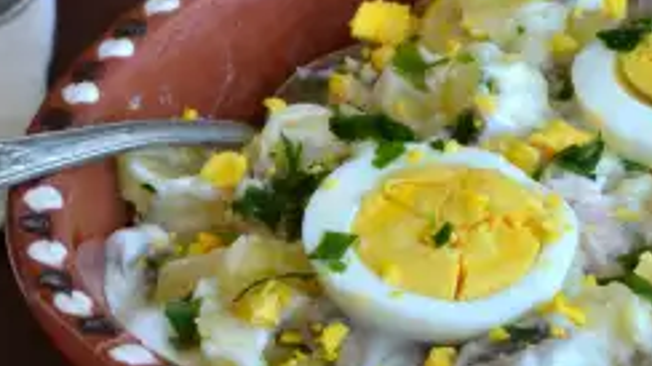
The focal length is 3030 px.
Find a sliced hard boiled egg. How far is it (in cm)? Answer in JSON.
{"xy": [439, 241], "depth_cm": 59.0}
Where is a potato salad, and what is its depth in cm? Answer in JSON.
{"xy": [621, 166], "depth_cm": 63.2}
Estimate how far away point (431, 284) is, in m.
0.584
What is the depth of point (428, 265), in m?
0.587
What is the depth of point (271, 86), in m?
0.693
